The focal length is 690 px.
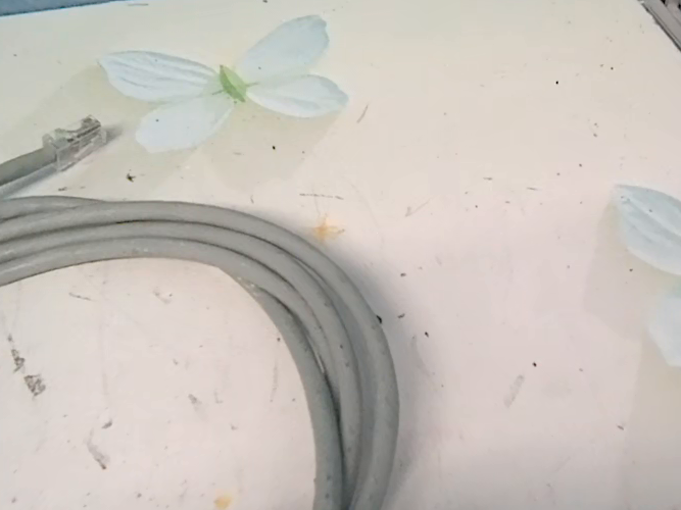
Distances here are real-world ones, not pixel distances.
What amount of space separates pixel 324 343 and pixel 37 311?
10.1cm

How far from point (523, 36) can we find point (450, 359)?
7.81 inches

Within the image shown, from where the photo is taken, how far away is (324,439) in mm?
193

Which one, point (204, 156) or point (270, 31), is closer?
point (204, 156)

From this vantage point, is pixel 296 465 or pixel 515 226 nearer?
pixel 296 465

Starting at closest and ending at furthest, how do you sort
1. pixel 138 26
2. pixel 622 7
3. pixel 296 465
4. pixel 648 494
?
pixel 648 494 < pixel 296 465 < pixel 622 7 < pixel 138 26

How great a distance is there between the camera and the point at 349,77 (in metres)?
0.338

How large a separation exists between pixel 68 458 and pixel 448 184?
15.8cm

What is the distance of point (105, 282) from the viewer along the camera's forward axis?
0.854ft

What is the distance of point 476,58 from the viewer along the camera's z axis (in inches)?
13.26

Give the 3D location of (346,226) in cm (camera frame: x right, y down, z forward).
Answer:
(0.5, -0.9, 26.5)

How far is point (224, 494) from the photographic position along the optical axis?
197 mm

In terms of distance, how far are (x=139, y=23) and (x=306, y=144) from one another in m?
0.138

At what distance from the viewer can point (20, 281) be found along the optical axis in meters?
0.267

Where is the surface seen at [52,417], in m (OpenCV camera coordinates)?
(-0.083, 0.047, 0.224)

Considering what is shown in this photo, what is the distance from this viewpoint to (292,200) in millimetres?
279

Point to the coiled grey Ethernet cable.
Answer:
(356, 372)

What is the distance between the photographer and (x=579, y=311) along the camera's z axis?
0.735ft
